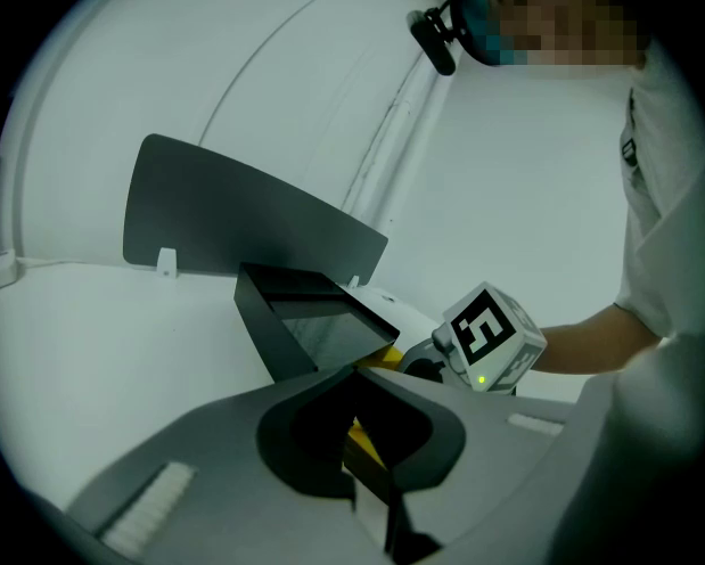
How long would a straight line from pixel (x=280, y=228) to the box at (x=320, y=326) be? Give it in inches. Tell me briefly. Pixel (x=280, y=228) and the box at (x=320, y=326) sit about 10.6 inches from each other.
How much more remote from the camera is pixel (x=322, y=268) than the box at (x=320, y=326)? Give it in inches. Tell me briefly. In this image, pixel (x=322, y=268) is behind the box at (x=320, y=326) by roughly 12.1 inches.
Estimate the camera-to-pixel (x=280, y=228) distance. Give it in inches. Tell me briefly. The range from the camera to pixel (x=280, y=228) is 15.1 inches.
